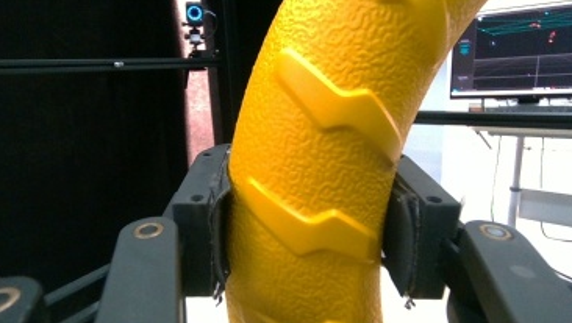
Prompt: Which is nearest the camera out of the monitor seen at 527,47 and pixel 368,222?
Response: pixel 368,222

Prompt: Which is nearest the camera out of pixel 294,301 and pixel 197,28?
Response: pixel 294,301

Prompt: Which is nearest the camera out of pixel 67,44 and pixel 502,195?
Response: pixel 67,44

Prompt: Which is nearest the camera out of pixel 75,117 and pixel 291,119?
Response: pixel 291,119

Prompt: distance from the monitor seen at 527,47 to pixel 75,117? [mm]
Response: 1678

